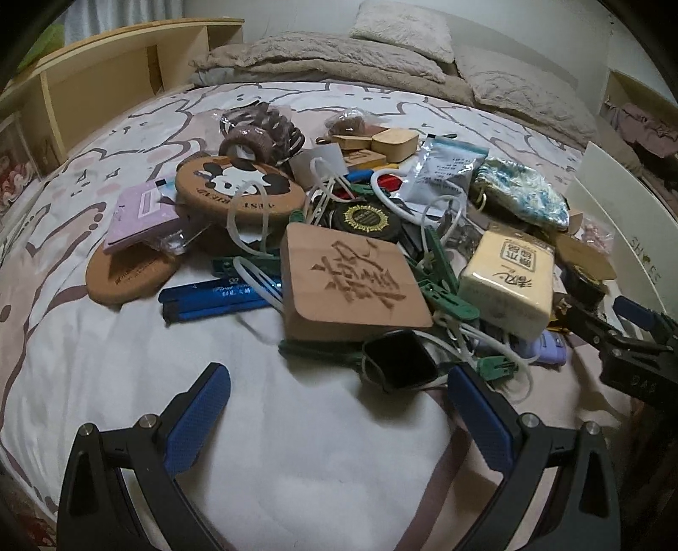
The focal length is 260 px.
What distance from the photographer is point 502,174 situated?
19.5 centimetres

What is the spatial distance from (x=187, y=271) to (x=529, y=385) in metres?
0.221

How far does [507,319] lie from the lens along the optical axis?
4.45 inches

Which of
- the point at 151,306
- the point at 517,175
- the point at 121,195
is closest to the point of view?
the point at 151,306

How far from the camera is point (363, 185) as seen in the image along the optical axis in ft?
0.623

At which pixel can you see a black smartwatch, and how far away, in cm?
[401, 360], 9.5 cm

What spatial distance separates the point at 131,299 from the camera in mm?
127

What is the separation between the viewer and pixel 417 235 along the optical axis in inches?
6.92

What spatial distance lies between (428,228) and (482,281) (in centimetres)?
4.8

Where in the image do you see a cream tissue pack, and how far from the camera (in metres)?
(509, 282), 0.110 metres

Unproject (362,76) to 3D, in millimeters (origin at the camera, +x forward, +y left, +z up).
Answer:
(584, -78, 644)

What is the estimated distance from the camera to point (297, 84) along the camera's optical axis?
1.822 ft

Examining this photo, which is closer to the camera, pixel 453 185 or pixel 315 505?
pixel 315 505

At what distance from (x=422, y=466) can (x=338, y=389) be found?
0.054 m

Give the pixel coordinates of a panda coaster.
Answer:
[237, 182]

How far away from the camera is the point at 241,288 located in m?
0.137

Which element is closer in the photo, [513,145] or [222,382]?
[222,382]

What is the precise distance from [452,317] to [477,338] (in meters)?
0.017

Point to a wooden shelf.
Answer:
(106, 85)

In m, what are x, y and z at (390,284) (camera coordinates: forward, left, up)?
(0.135, -0.028, 0.004)

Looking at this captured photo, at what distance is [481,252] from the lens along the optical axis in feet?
0.417

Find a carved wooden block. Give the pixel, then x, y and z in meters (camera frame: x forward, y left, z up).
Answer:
[354, 284], at (0.124, -0.009, 0.003)
